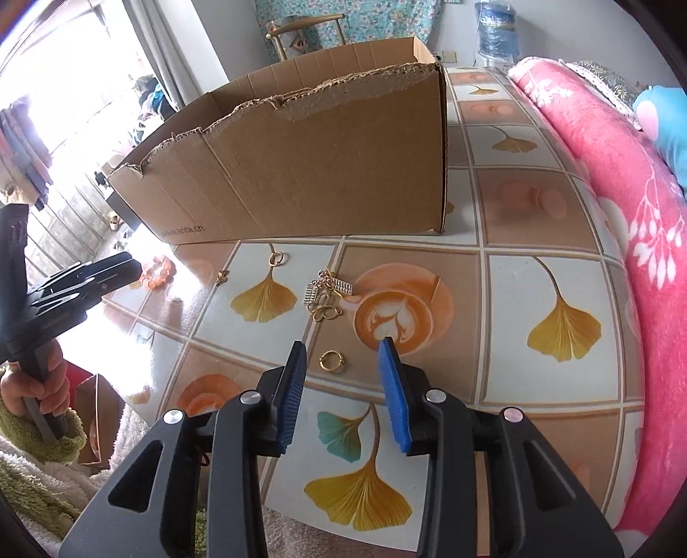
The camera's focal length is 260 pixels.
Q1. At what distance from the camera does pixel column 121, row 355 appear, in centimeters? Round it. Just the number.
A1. 18

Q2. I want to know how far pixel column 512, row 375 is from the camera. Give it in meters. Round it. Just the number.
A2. 0.10

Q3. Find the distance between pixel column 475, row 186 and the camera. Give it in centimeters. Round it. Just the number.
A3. 18

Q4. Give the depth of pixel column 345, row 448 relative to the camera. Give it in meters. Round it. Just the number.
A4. 0.11

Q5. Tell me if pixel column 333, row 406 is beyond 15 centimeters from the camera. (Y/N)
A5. N

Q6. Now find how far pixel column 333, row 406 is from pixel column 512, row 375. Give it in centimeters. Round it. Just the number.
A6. 9

